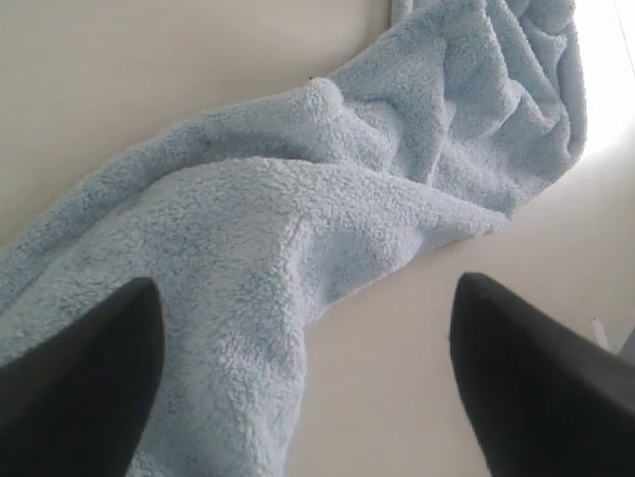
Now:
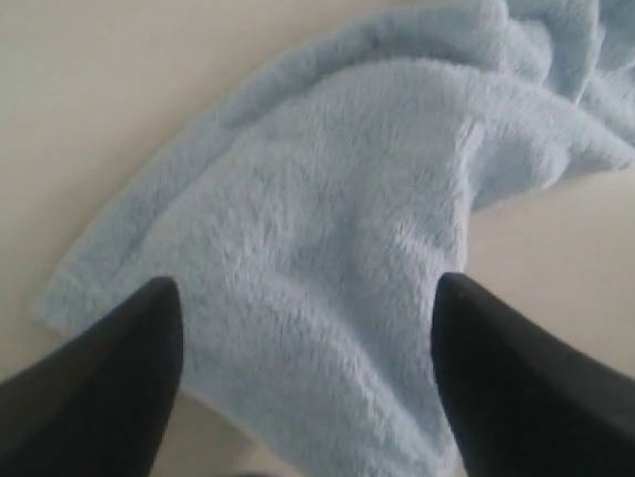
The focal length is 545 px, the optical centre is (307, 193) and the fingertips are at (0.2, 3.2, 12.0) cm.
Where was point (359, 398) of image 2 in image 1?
out of view
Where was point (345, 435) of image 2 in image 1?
out of view
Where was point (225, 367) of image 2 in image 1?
out of view
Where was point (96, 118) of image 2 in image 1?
out of view
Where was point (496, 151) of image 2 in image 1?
[334, 243]
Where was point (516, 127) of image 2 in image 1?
[349, 216]
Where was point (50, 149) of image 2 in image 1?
out of view
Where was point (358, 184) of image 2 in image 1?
[185, 299]
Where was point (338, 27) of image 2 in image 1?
[164, 131]
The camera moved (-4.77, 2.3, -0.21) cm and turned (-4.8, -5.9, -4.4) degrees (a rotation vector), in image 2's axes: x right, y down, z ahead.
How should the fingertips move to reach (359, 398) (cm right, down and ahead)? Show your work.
Same point in image 1: out of view, so can't triangulate
Estimated depth ≈ 18.4 cm
Right of the camera = (x − centre x) × depth ÷ focal length = (359 − 307) × 18.4 ÷ 545 = 1.8 cm
Down from the camera = (y − centre y) × depth ÷ focal length = (398 − 193) × 18.4 ÷ 545 = 6.9 cm
Offset = (right, down, depth) − fingertips = (1.8, 6.9, 18.4) − (0.2, 3.2, 12.0) = (1.6, 3.7, 6.4) cm
Between the fingers? no
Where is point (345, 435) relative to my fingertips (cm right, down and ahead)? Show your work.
Same point in image 1: out of view, so can't triangulate
Estimated depth ≈ 18.4 cm
Right of the camera = (x − centre x) × depth ÷ focal length = (345 − 307) × 18.4 ÷ 545 = 1.3 cm
Down from the camera = (y − centre y) × depth ÷ focal length = (435 − 193) × 18.4 ÷ 545 = 8.2 cm
Offset = (right, down, depth) − fingertips = (1.3, 8.2, 18.4) − (0.2, 3.2, 12.0) = (1.1, 5.0, 6.4) cm
Between the fingers? no
